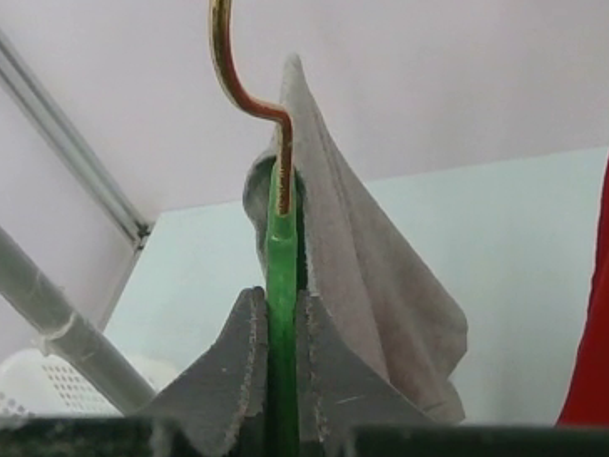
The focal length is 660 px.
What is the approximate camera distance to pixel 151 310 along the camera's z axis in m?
0.873

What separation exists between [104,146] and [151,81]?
0.159 meters

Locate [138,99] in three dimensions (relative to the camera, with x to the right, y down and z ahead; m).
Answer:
(-0.220, -0.169, 0.856)

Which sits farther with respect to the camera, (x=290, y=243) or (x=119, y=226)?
(x=119, y=226)

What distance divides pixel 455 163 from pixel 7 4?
58.6cm

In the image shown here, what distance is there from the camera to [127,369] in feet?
1.180

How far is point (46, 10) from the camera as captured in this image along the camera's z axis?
0.778 meters

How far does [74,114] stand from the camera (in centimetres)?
90.2

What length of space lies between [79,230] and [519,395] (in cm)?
65.3

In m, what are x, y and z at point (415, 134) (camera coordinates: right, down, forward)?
(0.136, -0.115, 0.808)

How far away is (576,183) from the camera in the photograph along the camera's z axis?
2.426 ft

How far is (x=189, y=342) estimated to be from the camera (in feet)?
2.634

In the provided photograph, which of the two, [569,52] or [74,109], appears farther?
[74,109]

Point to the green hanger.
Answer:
[283, 256]

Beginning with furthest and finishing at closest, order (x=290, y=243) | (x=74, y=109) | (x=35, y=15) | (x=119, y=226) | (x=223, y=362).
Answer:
(x=119, y=226)
(x=74, y=109)
(x=35, y=15)
(x=290, y=243)
(x=223, y=362)

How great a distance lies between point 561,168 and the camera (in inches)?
30.08

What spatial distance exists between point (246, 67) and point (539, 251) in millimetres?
394

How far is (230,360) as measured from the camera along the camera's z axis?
0.101m
